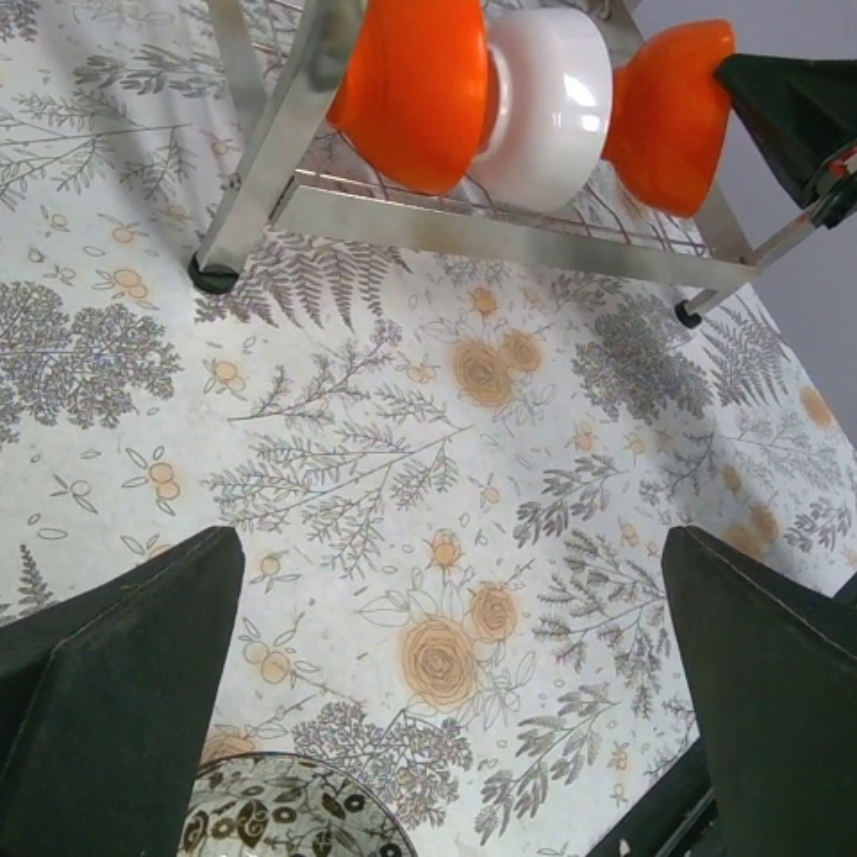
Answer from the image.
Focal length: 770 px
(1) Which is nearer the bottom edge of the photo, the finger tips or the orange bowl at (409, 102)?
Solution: the finger tips
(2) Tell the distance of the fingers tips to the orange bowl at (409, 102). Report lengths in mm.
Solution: 270
